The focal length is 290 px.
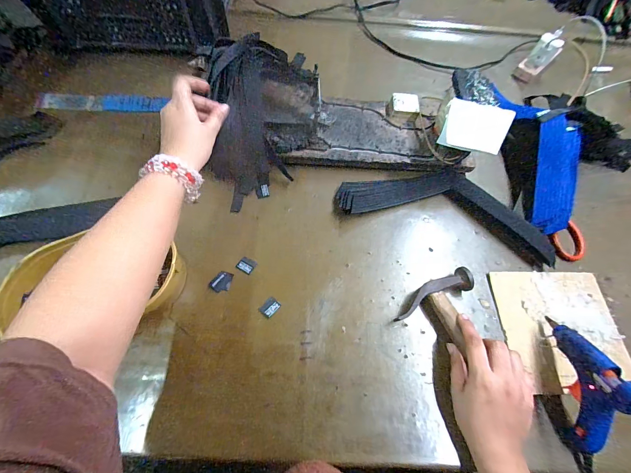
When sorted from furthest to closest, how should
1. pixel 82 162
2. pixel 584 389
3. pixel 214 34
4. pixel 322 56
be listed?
pixel 322 56
pixel 214 34
pixel 82 162
pixel 584 389

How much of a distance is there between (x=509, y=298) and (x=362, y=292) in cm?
20.8

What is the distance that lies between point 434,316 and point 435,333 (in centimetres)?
2.3

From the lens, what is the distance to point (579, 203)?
55.0 cm

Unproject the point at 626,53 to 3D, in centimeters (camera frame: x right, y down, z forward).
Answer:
(73.1, -42.9, 67.6)

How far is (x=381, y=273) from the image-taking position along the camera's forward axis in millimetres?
418

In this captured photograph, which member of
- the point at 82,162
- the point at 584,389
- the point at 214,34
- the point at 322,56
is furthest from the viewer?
the point at 322,56

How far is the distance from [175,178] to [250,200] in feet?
0.51

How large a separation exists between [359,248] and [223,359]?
23.7cm

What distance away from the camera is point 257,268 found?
40.8cm

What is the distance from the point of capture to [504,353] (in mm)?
329

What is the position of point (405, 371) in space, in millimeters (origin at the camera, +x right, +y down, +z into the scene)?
(115, 171, 366)

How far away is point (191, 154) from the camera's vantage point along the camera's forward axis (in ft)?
1.06

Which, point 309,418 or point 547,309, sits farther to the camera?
point 547,309

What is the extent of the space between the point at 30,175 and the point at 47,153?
0.139ft

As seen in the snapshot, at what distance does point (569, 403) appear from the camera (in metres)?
0.35

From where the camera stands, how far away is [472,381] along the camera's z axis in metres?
0.32

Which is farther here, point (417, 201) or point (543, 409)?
point (417, 201)

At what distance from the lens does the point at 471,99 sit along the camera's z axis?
0.40 m

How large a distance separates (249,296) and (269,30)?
553 millimetres

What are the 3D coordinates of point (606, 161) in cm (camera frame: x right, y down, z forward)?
(53.2, -13.6, 52.6)

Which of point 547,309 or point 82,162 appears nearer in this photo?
point 547,309

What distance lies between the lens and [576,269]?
0.42 m
